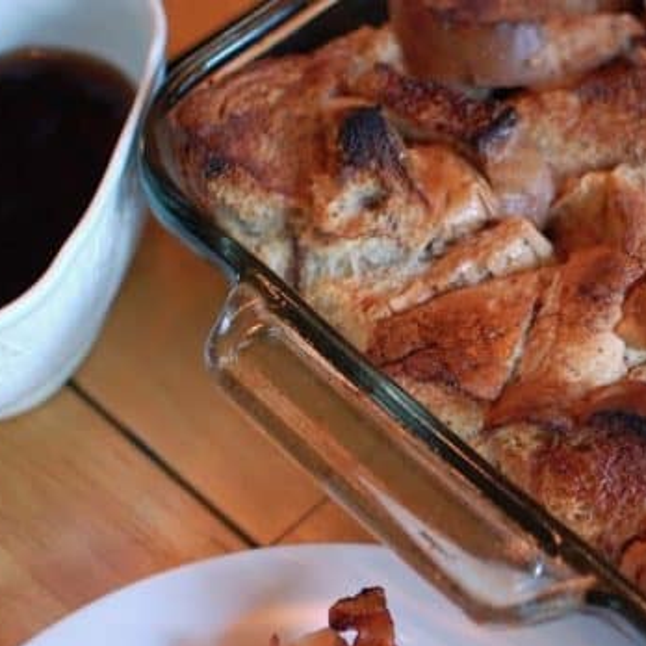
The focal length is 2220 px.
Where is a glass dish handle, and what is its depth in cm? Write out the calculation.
Pixel: (381, 470)
Edge pixels: (218, 322), (555, 615)
Apparent size = sqrt((555 - 218)^2 + (615 - 322)^2) = 447 px
Actual size: about 9.9 cm
Distance = focal length * actual size / apparent size = 2220 * 9.9 / 447 = 49.2 cm
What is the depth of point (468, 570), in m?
0.474
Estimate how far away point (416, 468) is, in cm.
49.0
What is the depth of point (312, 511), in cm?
55.2
